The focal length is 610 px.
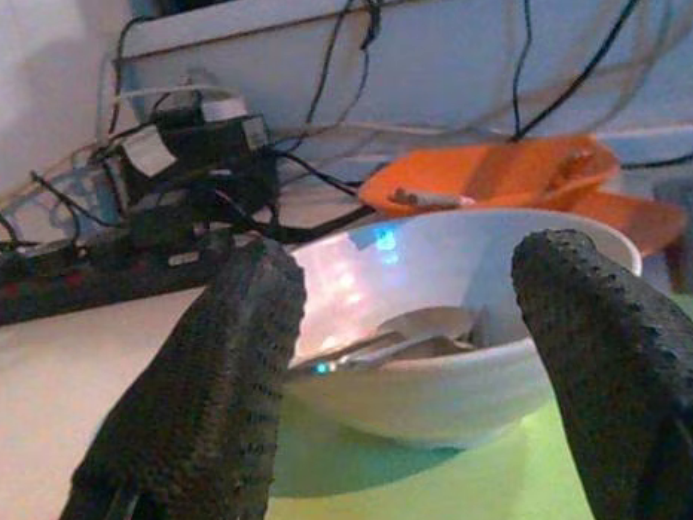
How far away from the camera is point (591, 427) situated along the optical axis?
0.256 ft

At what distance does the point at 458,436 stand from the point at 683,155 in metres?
0.461

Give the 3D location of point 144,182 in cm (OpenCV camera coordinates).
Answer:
(-21.5, -8.3, 64.5)

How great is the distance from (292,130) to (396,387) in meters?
0.554

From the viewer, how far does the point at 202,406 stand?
0.066 meters

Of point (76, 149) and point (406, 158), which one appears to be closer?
point (406, 158)

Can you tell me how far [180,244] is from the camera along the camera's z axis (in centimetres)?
49.8

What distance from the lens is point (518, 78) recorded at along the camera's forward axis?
1.860 ft

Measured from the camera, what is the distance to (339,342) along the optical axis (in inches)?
10.35

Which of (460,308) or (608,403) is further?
(460,308)

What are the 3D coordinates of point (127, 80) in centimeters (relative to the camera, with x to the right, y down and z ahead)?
(-28.4, -23.3, 77.7)

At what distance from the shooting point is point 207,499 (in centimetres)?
6.3

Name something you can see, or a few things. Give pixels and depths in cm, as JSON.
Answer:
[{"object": "white bowl", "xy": [442, 317], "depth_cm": 27.6}]

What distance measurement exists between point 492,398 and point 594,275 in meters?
0.118

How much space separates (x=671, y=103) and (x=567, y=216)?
1.187ft

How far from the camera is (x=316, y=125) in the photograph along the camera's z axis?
0.687m

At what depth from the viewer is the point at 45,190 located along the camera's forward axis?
0.672 meters

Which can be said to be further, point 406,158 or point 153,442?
point 406,158
